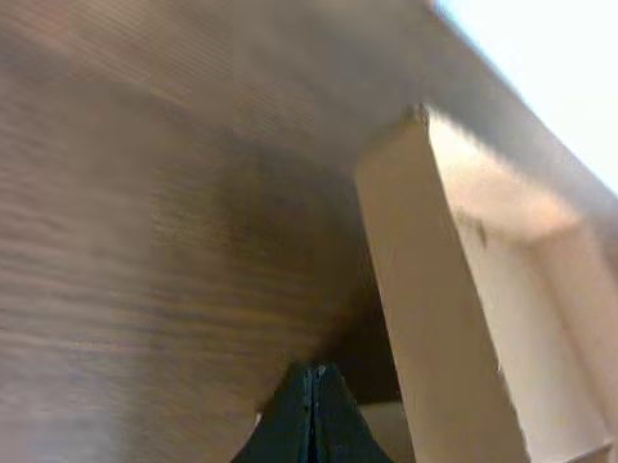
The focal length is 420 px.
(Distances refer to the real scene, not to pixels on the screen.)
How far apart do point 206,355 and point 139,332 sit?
0.106 feet

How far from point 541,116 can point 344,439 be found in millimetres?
436

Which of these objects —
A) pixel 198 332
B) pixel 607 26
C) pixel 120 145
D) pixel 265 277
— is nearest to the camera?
pixel 120 145

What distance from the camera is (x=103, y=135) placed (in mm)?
161

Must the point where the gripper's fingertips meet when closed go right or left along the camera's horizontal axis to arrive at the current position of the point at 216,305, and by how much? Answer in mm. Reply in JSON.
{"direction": "left", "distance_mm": 43}

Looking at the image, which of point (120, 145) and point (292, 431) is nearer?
point (292, 431)

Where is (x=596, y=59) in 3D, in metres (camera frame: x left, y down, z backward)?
(-0.233, -0.139, -0.331)

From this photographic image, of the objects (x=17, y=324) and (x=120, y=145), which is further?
(x=120, y=145)

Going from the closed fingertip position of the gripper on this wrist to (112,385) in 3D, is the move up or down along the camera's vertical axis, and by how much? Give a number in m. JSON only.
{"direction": "down", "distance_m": 0.026}

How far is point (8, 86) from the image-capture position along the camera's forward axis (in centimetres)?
14.3

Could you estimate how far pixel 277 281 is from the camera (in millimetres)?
211

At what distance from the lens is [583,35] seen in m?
0.306

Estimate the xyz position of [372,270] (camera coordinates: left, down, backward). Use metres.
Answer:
(-0.039, 0.024, -0.254)

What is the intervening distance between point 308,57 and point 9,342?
0.184 m

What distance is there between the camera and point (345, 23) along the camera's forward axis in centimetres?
24.0

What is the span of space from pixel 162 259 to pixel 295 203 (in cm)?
7.4

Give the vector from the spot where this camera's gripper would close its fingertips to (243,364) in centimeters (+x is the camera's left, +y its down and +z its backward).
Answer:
(3.2, 2.9, -10.4)

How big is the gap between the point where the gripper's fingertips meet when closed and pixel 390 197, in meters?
0.084

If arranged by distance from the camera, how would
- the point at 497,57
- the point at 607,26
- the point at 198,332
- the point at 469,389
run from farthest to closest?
the point at 497,57, the point at 607,26, the point at 198,332, the point at 469,389

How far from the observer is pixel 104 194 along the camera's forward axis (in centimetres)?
16.1

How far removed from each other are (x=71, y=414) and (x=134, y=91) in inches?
4.95

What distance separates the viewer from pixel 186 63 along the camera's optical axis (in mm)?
181

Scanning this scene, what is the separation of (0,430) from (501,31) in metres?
0.383

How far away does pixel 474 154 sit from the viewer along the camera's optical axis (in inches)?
7.39

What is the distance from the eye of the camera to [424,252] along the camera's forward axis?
14.4 centimetres

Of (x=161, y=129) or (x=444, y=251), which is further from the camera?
(x=161, y=129)

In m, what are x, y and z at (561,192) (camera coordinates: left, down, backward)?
(-0.269, -0.042, -0.436)
